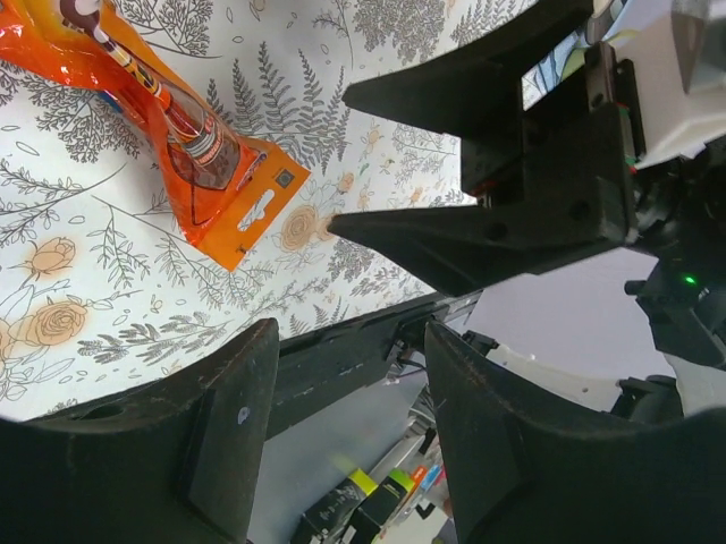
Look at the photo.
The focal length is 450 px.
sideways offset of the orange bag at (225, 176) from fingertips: 0.06 metres to the left.
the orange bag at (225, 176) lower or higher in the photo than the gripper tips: Higher.
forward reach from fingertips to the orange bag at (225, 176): 0.09 metres.
